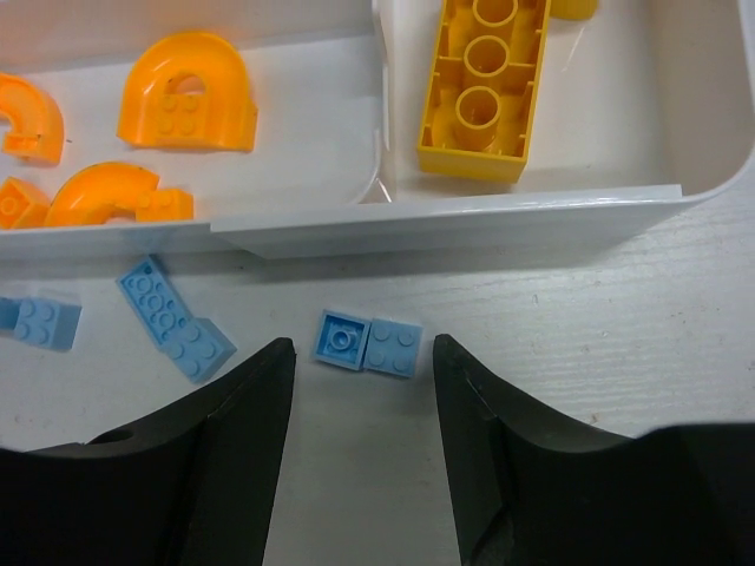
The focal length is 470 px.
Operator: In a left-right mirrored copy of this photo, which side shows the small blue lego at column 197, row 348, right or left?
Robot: right
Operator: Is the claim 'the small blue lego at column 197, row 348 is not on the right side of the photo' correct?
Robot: yes
